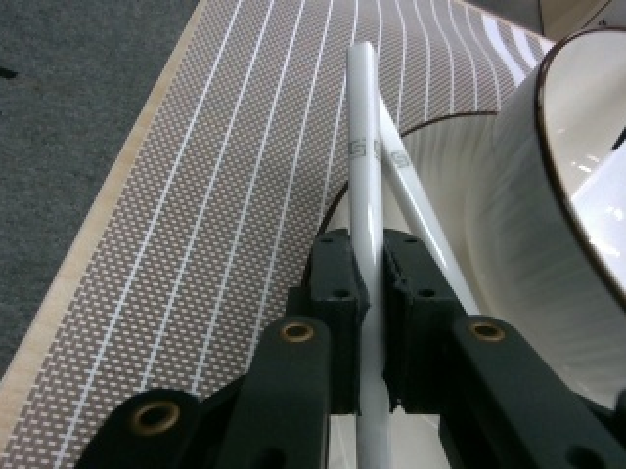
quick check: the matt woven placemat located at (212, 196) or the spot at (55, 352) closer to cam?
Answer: The spot at (55, 352).
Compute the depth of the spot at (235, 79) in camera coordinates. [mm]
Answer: 166 millimetres.
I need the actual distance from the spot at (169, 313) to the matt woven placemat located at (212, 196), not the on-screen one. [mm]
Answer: 41 millimetres.
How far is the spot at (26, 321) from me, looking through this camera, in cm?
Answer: 69.1 centimetres.
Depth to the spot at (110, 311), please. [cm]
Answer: 11.8 centimetres.
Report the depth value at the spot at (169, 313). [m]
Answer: 0.122 metres.
